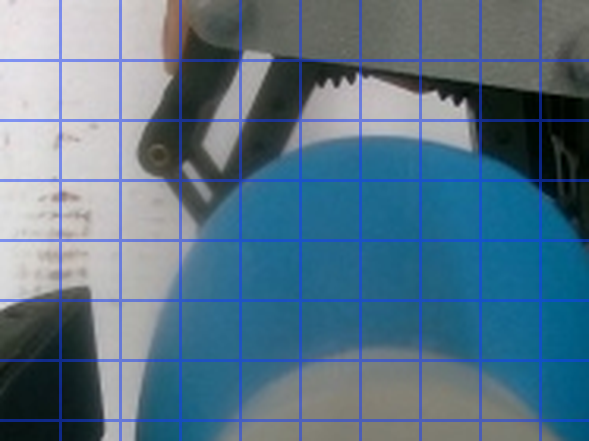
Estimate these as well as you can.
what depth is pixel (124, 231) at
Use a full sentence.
In camera coordinates, pixel (124, 231) has a depth of 0.39 meters.
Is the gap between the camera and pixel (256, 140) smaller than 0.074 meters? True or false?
false
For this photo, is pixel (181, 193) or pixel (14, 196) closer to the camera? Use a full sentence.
When pixel (181, 193) and pixel (14, 196) are compared by distance to the camera, the closer is pixel (181, 193).
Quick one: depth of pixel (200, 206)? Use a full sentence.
Measured from the camera, pixel (200, 206) is 0.16 meters away.
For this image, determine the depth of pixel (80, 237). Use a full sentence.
The estimated depth of pixel (80, 237) from the camera is 0.39 meters.
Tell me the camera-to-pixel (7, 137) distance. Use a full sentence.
The z-distance from the camera to pixel (7, 137) is 0.40 meters.
